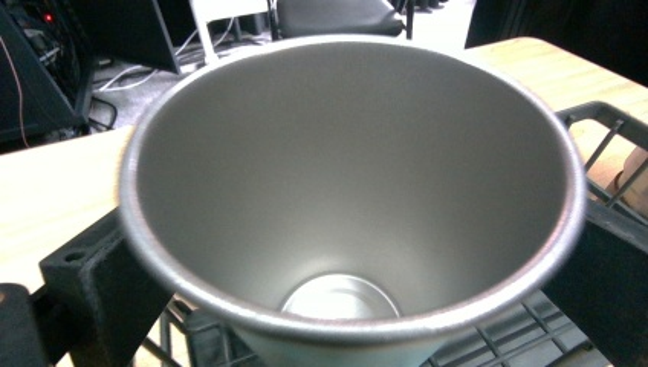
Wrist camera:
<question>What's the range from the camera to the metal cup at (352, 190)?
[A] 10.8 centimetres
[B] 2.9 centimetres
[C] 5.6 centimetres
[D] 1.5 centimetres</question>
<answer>[A] 10.8 centimetres</answer>
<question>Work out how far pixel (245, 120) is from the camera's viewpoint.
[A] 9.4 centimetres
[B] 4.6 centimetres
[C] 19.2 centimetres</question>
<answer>[A] 9.4 centimetres</answer>
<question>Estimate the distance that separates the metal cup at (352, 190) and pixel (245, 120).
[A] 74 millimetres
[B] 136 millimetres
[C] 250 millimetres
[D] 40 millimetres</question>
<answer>[D] 40 millimetres</answer>
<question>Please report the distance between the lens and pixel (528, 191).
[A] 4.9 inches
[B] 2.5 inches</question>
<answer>[B] 2.5 inches</answer>
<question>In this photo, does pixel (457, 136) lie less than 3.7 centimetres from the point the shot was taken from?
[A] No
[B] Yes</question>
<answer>[A] No</answer>
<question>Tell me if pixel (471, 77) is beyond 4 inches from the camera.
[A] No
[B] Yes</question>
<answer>[A] No</answer>
